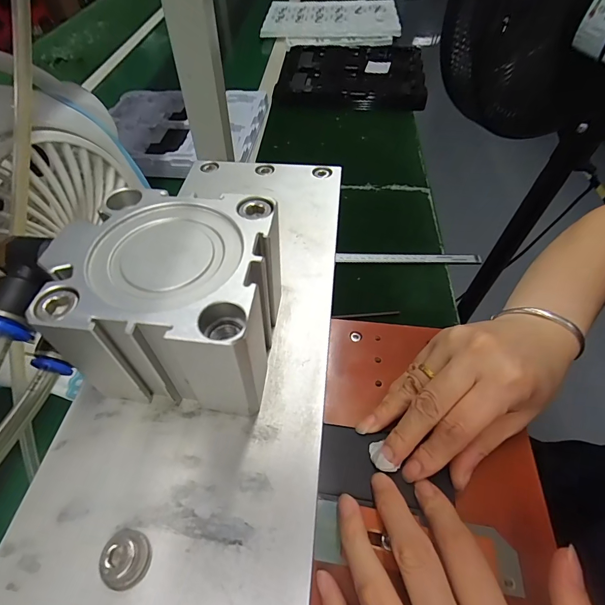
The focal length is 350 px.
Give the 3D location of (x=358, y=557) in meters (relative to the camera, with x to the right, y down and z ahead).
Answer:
(0.027, 0.123, 0.166)

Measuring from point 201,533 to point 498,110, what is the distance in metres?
0.646

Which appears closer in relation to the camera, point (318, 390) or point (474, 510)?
point (318, 390)

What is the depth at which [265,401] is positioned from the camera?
108 millimetres

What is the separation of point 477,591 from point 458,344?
0.400 feet

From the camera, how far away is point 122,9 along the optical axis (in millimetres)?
1088

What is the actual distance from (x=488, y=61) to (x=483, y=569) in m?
0.588

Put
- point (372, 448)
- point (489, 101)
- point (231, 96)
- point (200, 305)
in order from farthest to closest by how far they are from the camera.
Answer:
point (231, 96) > point (489, 101) > point (372, 448) > point (200, 305)

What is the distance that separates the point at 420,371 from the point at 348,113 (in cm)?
68.2

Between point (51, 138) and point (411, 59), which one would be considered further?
point (411, 59)

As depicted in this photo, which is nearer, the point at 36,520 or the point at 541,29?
the point at 36,520

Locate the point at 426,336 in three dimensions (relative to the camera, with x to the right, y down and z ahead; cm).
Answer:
(9.6, 2.8, 28.5)

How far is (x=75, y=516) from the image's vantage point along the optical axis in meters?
0.086

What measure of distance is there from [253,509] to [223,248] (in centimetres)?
7.0

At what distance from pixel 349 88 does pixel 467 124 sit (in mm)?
317

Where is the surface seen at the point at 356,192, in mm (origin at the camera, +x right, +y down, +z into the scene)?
(85, -175, 597)

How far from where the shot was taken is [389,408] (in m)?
0.231

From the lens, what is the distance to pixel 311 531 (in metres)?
0.087

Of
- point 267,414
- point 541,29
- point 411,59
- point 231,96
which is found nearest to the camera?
point 267,414

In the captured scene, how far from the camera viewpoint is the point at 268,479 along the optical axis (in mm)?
94

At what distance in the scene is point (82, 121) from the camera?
301mm

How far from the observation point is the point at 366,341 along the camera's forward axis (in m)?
0.284

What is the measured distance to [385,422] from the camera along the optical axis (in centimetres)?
22.8
